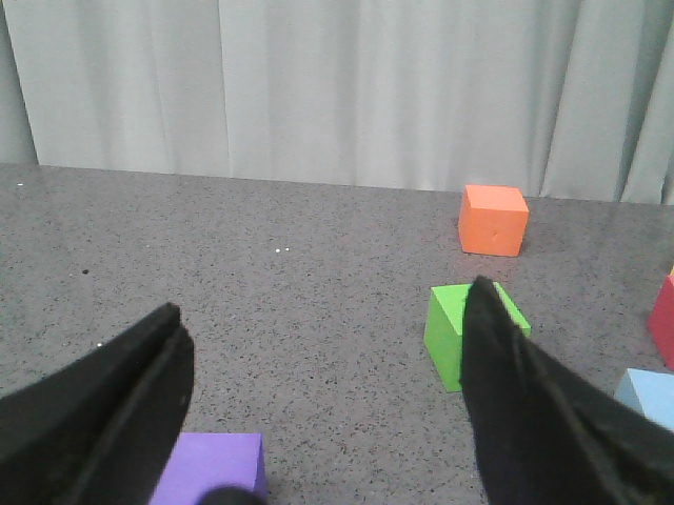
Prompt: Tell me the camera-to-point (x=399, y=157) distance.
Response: 0.722 meters

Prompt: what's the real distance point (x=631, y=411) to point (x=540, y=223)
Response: 0.628 meters

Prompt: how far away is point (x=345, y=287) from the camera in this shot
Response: 0.536 meters

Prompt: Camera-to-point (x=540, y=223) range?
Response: 0.662 meters

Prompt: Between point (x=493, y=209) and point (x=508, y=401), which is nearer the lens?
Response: point (x=508, y=401)

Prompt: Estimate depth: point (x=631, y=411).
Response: 0.074 meters

